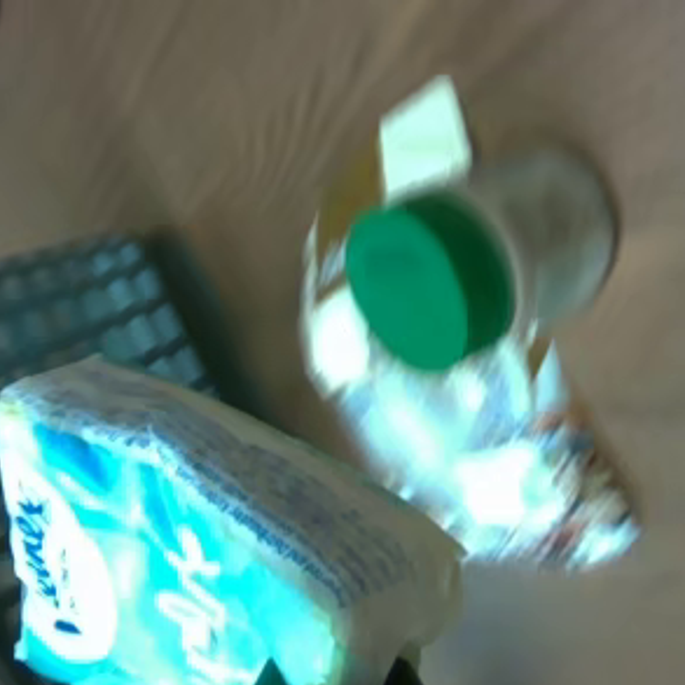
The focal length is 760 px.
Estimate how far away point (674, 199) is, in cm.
26.5
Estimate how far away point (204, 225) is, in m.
0.587
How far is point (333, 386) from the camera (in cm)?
40.2
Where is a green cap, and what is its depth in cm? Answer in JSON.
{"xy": [429, 267], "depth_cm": 25.2}
